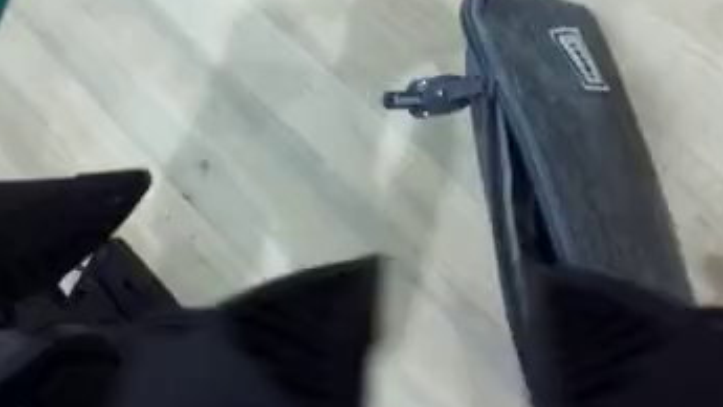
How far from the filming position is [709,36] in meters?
0.369

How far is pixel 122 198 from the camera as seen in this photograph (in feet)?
0.952

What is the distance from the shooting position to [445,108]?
347 mm

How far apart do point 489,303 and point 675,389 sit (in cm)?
30.4

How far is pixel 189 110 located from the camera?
55.2 centimetres

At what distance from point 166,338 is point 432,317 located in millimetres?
310

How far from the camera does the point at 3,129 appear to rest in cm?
65.6

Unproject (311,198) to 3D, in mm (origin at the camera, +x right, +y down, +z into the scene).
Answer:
(-31, -3, 496)

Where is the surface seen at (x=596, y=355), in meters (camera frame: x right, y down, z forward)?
(0.044, 0.028, 0.139)

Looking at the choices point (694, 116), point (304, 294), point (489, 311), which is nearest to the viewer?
point (304, 294)

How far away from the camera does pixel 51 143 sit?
62.6 centimetres

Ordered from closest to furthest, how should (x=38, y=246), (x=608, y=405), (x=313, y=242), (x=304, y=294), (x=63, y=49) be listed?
(x=608, y=405), (x=304, y=294), (x=38, y=246), (x=313, y=242), (x=63, y=49)

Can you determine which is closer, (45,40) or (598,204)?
(598,204)

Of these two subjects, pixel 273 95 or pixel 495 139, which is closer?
pixel 495 139

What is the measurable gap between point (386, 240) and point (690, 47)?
0.204 metres

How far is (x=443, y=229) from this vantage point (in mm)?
445

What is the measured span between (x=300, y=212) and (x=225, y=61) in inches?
4.77

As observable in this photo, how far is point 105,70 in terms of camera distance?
0.596 meters

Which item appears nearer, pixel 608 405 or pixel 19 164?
pixel 608 405

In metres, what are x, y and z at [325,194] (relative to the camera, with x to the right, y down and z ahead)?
(-0.022, -0.006, 0.490)

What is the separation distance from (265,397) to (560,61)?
0.855ft

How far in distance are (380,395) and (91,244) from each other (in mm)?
230

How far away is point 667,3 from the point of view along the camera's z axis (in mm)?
380
